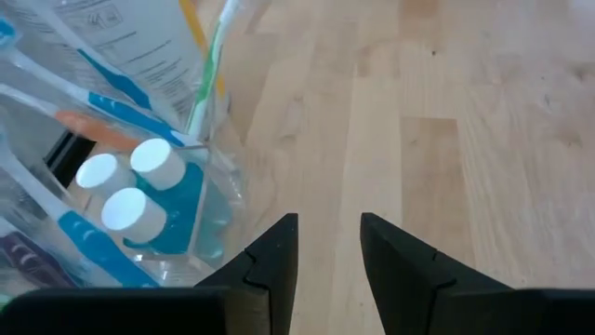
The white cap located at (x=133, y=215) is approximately 2.9 centimeters in width.
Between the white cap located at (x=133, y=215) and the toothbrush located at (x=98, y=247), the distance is 1.9 centimeters.
